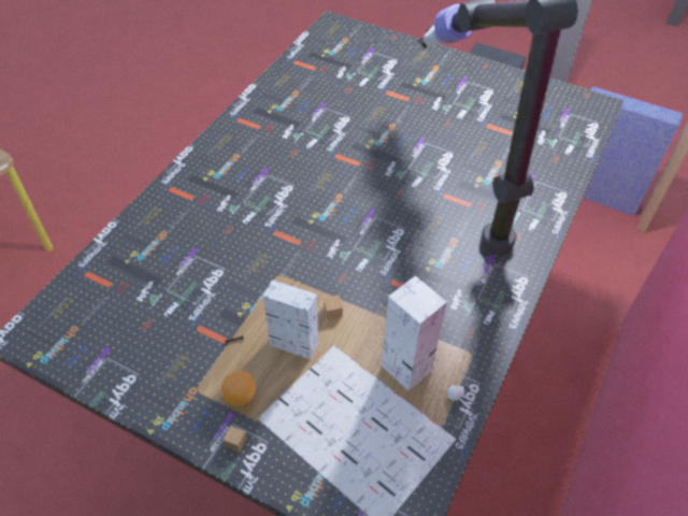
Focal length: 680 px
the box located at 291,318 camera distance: 1.3 m
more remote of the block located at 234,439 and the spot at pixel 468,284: the spot at pixel 468,284
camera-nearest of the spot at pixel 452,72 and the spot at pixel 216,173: the spot at pixel 216,173
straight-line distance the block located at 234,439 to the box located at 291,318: 0.2 m
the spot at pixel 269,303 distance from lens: 1.2 m
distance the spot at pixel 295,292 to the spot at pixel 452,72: 1.0 m
